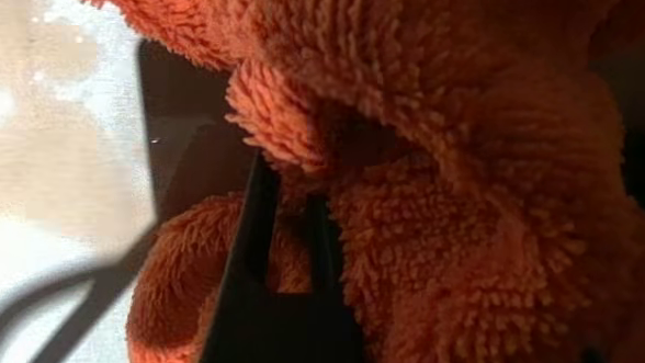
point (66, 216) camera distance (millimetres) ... 154
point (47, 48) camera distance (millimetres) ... 129
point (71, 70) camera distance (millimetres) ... 132
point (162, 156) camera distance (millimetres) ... 145
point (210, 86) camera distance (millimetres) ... 136
